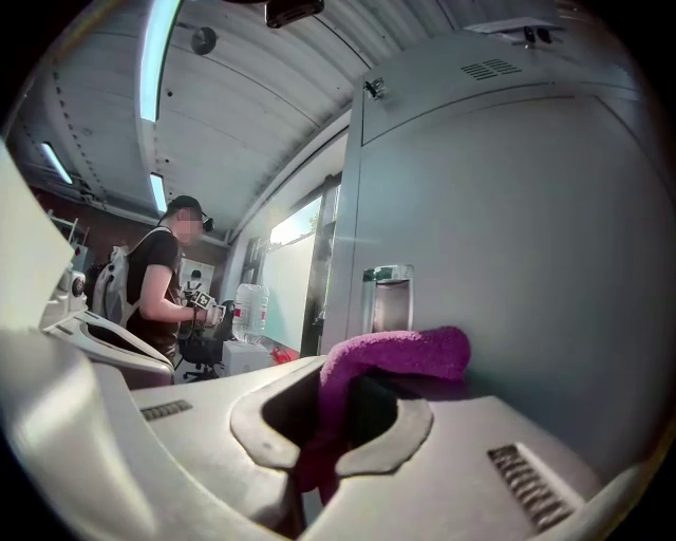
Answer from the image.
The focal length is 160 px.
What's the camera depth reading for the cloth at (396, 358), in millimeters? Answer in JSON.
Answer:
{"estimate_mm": 72}
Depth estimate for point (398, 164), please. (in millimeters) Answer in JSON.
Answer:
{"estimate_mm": 132}
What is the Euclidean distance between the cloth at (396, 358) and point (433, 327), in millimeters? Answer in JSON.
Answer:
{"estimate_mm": 33}
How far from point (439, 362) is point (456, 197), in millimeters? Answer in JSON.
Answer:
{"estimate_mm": 107}
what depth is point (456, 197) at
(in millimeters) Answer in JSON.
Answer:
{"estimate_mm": 90}
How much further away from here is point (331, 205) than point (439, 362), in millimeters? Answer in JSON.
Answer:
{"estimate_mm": 1462}
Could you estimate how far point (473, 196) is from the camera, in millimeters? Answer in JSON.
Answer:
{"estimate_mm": 82}
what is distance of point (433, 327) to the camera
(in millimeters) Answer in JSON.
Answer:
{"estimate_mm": 85}
